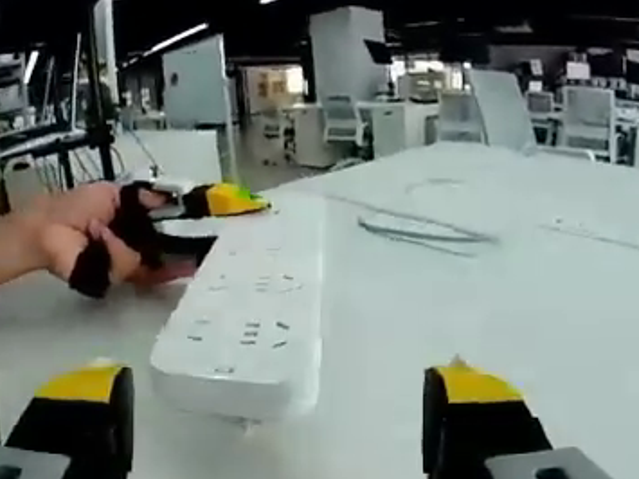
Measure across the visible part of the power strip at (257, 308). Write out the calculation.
Physical size ≈ 7.2 cm
Endpoints: (176, 307), (322, 310)
Size in the image = √((322 - 176)² + (310 - 307)²) = 146 px
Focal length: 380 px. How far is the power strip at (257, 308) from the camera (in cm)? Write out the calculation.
Distance = focal length × physical size / size in the image = 380 × 7.2 / 146 = 18.7 cm
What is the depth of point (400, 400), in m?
0.192
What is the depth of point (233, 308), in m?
0.182
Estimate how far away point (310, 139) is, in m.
4.378
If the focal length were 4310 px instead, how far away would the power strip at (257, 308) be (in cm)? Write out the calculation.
Distance = focal length × physical size / size in the image = 4310 × 7.2 / 146 = 212.5 cm
